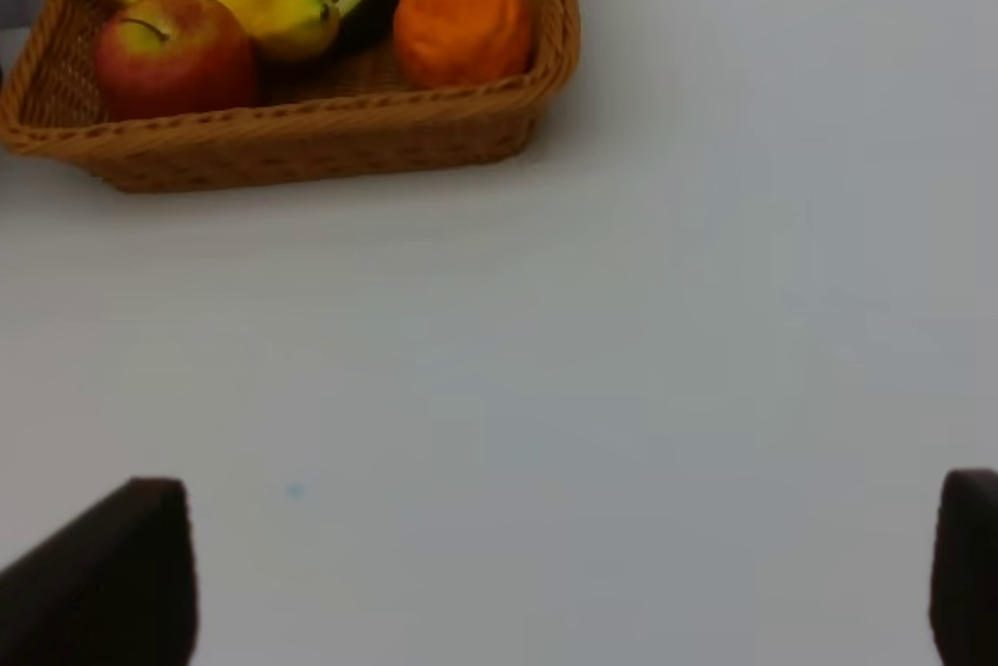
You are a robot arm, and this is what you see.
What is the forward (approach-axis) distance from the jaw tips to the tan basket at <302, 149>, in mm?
~397 mm

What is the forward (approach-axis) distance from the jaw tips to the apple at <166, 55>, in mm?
~403 mm

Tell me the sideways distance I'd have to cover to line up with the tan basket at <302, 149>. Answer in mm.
left by 120 mm

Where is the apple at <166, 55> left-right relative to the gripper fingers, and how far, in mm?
left by 182 mm

